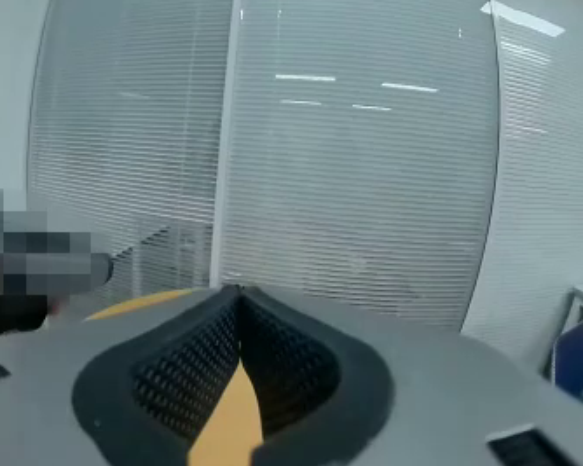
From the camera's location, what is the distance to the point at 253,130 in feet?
3.045

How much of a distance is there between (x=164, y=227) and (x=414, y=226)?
1.000m

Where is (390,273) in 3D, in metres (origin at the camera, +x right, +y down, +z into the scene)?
(0.385, 0.165, 1.070)

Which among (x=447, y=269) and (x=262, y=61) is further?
(x=447, y=269)

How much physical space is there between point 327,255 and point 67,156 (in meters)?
1.281

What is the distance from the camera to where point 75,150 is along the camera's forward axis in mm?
942

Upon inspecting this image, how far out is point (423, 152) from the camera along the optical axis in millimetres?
951

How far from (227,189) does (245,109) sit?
32.1cm

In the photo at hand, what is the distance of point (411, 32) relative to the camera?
32.50 inches

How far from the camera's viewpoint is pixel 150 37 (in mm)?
804

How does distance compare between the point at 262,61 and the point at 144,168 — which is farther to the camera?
the point at 144,168

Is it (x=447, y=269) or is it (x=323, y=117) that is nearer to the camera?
(x=323, y=117)

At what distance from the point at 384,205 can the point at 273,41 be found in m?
0.765

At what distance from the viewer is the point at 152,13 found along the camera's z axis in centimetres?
76.9

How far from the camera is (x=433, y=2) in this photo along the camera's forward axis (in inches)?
31.00

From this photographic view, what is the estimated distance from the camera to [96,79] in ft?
2.779

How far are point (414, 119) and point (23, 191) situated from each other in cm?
194.0

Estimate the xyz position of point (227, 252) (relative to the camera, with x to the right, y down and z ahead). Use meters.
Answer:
(-0.251, 0.083, 1.056)

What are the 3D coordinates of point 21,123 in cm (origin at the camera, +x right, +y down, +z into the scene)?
(-145.0, -49.9, 87.9)

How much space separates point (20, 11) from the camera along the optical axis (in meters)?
0.642

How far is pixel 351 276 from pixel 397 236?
0.230 m
